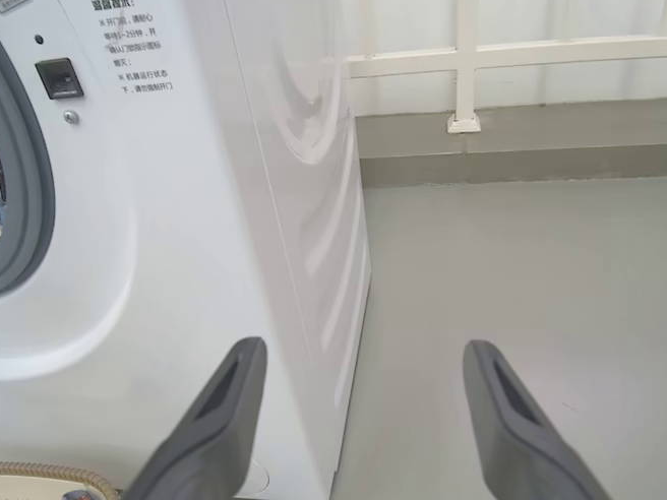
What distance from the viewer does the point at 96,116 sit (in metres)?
0.280

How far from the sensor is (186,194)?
0.969ft

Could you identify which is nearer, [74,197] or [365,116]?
[74,197]

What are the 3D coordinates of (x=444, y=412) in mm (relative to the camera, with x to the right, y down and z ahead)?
(133, 194, 585)

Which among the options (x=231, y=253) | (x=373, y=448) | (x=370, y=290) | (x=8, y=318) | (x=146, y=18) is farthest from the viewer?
(x=370, y=290)

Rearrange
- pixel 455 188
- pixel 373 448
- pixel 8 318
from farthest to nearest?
pixel 455 188, pixel 373 448, pixel 8 318

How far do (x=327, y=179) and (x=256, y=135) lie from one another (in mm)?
193

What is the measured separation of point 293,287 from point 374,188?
0.672 meters

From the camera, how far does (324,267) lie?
49.3cm

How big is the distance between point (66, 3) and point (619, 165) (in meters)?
0.965

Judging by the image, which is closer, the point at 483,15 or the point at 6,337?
the point at 6,337

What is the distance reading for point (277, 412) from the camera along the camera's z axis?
405 mm

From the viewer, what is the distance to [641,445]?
51.2cm

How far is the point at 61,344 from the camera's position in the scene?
404 millimetres

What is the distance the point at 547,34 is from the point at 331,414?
2.858 feet

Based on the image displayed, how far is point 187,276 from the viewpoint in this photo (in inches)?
13.10

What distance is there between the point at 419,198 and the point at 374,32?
0.355m

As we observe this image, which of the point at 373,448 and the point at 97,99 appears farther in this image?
the point at 373,448

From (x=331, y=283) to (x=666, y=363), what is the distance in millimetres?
432

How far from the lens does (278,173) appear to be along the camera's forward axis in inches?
14.12

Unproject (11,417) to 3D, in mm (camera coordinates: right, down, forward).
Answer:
(-304, 158, 466)

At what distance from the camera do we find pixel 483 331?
677mm

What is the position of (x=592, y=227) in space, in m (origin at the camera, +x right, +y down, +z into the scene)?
(0.438, -0.040, 0.826)
